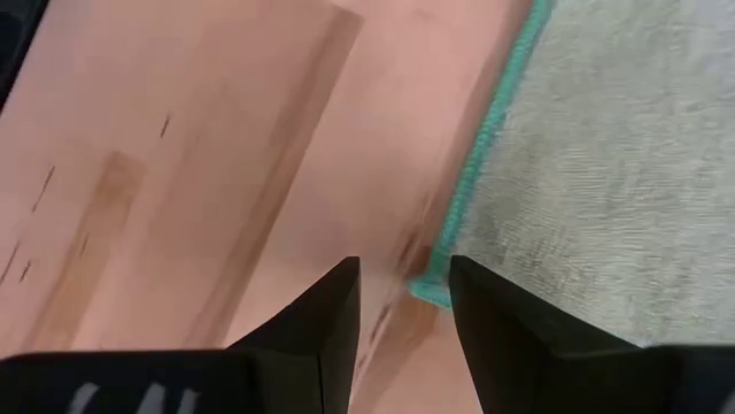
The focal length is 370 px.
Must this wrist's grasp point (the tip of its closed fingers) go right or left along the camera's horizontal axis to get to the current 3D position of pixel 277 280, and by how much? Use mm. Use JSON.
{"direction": "left", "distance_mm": 40}

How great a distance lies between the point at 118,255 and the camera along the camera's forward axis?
0.12m

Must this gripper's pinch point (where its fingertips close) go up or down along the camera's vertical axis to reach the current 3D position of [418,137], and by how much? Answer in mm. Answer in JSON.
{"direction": "up", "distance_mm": 40}

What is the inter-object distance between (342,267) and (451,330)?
0.142 feet

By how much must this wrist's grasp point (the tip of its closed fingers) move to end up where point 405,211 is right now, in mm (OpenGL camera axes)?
(0, 18, -5)

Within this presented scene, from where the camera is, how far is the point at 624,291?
112 millimetres

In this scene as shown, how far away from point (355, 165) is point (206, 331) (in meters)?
0.07

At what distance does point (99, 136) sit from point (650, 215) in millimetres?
172

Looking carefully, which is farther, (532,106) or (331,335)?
(532,106)

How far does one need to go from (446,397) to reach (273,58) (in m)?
0.12

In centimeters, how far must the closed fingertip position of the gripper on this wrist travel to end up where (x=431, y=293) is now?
1.1

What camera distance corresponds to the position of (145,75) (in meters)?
0.12

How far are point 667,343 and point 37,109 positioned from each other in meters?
0.21

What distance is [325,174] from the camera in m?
0.12

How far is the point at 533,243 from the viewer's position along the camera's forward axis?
0.11 m

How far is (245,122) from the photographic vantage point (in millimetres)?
115

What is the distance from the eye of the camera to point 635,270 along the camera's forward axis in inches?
4.41

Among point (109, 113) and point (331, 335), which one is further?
point (109, 113)

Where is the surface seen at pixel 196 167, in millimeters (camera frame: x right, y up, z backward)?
(-55, 13, -116)

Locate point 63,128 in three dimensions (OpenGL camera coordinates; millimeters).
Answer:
(-98, 26, -117)

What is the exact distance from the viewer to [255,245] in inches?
4.55

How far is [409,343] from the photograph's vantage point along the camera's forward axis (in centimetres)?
11.4

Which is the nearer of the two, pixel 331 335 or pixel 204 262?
pixel 331 335

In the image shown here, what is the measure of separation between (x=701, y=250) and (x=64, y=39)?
0.21 metres

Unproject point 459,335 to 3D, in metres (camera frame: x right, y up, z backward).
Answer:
(0.022, -0.032, -0.095)
